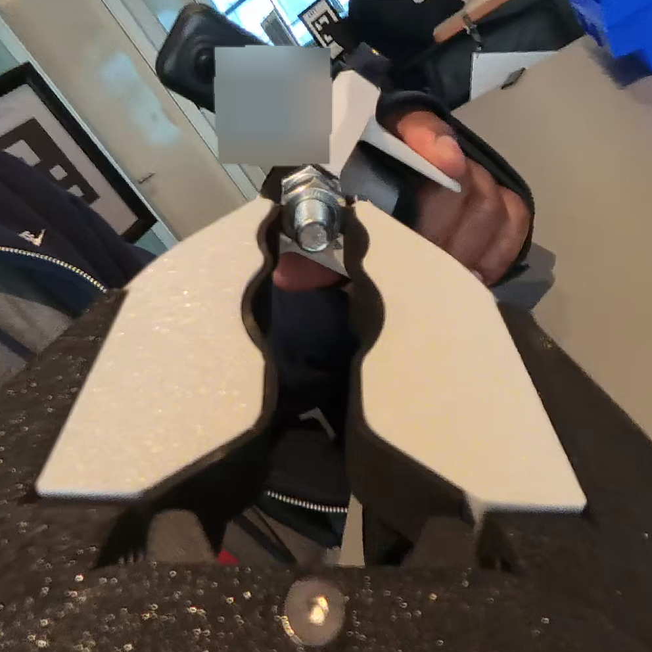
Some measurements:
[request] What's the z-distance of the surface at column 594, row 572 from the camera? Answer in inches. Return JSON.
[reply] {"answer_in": 2.5}
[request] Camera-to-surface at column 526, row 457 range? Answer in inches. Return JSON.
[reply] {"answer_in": 2.9}
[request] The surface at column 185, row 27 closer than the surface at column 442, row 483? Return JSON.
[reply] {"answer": false}
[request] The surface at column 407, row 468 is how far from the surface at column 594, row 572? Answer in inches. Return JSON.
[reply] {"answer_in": 0.9}
